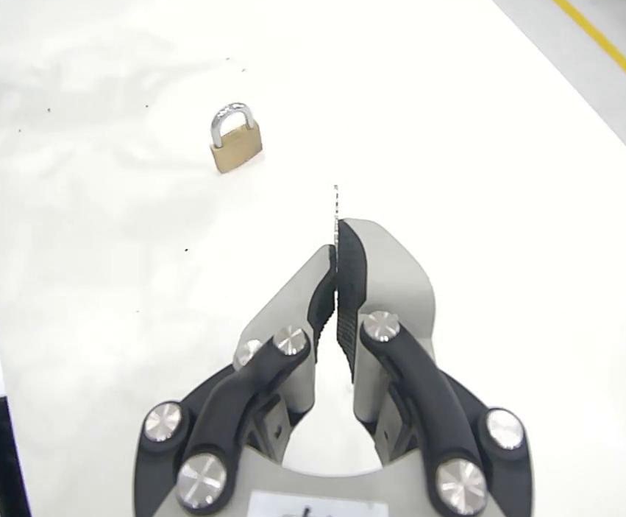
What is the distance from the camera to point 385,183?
1.004ft

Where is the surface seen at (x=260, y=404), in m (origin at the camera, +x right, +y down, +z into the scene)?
(-0.011, 0.031, 0.076)

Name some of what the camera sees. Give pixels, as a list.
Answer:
- key (335, 205)

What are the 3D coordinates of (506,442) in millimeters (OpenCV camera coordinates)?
(37, 35, 67)

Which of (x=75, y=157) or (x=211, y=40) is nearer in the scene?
(x=75, y=157)

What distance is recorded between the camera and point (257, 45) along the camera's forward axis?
0.362 meters

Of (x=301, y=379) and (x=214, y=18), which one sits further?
(x=214, y=18)

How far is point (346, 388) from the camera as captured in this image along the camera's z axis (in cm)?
24.2

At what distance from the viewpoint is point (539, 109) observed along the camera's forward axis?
0.351m

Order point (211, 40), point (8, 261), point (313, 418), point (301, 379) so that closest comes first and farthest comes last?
point (301, 379)
point (313, 418)
point (8, 261)
point (211, 40)

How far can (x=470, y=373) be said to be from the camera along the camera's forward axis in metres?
0.250

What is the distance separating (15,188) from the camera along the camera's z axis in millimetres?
288

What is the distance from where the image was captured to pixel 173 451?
6.7 centimetres

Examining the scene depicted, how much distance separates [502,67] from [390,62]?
5.02 inches

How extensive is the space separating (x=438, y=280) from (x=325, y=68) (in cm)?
24.4

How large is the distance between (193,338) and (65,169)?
194 millimetres

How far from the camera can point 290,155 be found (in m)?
0.312

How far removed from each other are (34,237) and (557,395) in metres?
0.417
